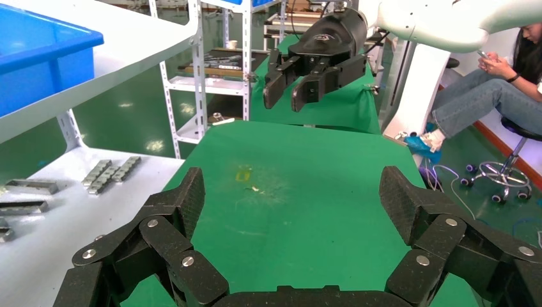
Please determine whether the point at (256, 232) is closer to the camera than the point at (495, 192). Yes.
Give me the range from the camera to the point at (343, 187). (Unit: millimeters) Roughly 660 mm.
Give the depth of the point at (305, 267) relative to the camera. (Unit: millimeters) Around 474 mm.
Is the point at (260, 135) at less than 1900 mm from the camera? Yes.
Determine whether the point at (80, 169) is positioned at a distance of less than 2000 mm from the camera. Yes.
